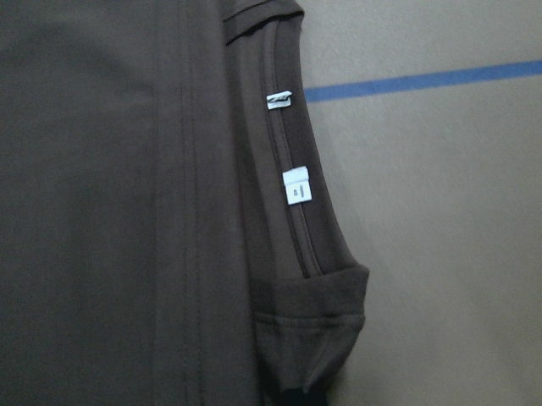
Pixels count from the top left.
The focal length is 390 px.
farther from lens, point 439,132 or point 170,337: point 439,132
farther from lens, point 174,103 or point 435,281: point 174,103
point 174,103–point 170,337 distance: 13 centimeters
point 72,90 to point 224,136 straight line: 11 centimeters
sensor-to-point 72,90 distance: 24 centimeters
